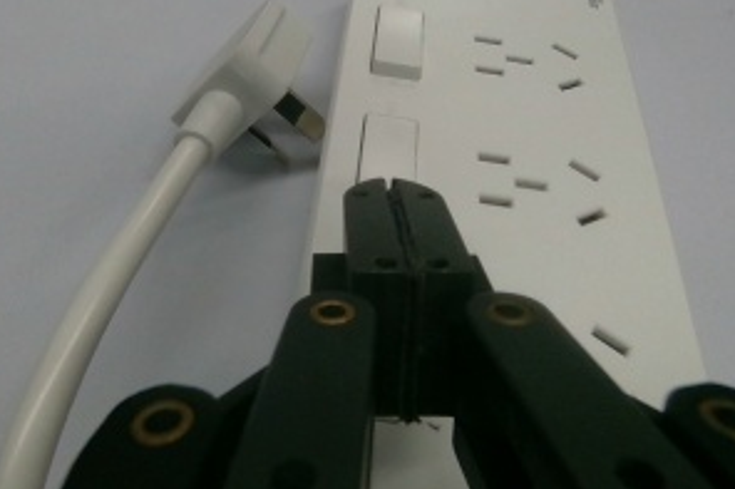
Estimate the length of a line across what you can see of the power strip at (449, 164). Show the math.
Real span ≈ 8.3 cm
Endpoints: (326, 145), (658, 196)
Apparent span = √((658 − 326)² + (196 − 145)²) = 336 px
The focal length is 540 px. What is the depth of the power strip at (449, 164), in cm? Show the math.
Depth = focal length × real span ÷ apparent span = 540 × 8.3 ÷ 336 = 13.3 cm
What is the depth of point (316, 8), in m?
0.198
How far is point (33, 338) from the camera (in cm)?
12.5
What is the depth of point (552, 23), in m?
0.166
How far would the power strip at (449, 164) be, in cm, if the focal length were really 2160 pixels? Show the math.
Depth = focal length × real span ÷ apparent span = 2160 × 8.3 ÷ 336 = 53.4 cm
